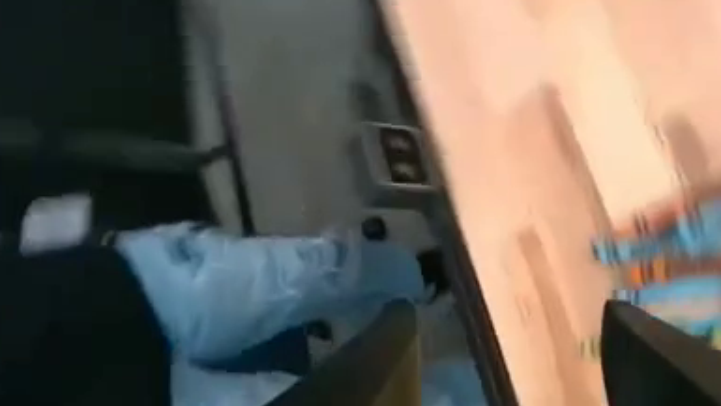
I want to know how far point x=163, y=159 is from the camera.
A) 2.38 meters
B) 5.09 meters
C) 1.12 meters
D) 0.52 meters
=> A)
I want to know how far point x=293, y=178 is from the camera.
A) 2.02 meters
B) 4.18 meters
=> A)
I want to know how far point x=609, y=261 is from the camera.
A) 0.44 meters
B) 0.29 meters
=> B)
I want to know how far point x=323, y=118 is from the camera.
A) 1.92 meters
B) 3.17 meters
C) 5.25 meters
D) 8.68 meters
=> A)
